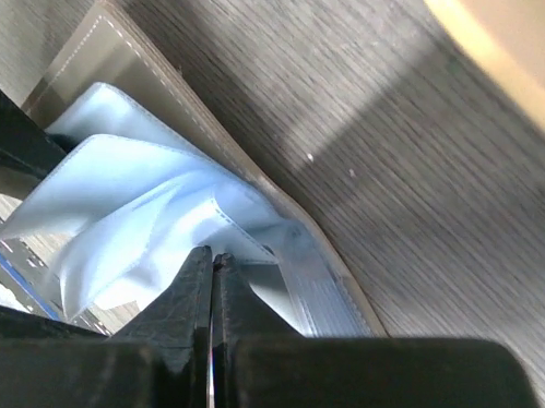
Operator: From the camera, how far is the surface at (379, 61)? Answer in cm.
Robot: 10.2 cm.
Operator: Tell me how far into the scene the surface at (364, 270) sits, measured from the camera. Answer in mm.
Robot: 140 mm.
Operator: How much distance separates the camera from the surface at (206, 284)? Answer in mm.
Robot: 112 mm.
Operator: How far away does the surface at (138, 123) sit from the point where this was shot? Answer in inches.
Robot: 5.3 in.
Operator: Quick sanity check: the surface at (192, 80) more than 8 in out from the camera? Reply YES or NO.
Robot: NO.
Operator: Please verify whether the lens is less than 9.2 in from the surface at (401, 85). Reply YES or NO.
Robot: YES.
